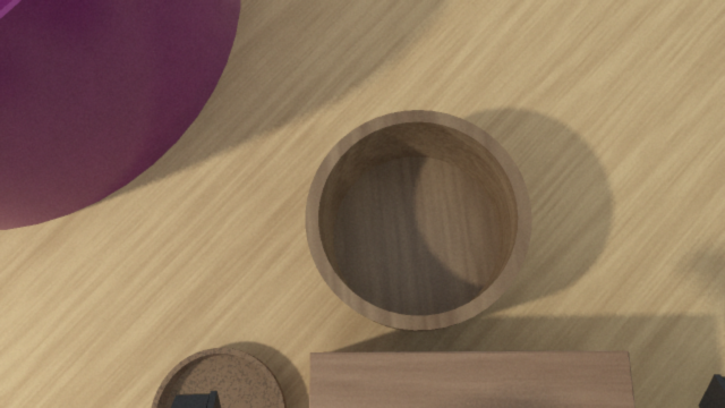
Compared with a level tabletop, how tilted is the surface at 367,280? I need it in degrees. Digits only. 0
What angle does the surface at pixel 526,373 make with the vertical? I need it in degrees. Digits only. 90
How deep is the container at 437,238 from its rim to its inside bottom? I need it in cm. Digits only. 3.5
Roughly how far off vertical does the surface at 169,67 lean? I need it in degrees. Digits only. 5
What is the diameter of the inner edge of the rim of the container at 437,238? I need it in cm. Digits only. 6.6
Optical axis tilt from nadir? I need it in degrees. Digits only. 15
